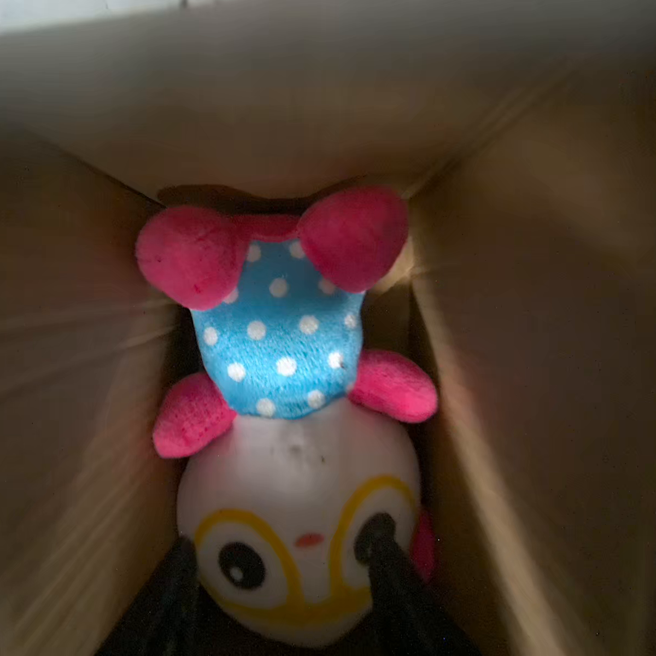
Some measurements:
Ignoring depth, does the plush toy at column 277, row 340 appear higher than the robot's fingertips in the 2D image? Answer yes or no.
Yes.
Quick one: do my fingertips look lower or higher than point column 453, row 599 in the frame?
In the frame, the fingertips appear higher than point column 453, row 599.
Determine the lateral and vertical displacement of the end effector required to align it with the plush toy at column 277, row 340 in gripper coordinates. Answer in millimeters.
The gripper should go 2 millimeters right and 21 millimeters up.
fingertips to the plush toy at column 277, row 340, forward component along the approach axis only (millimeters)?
It's 73 millimeters.
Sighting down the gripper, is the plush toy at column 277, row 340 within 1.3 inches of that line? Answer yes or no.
Yes.
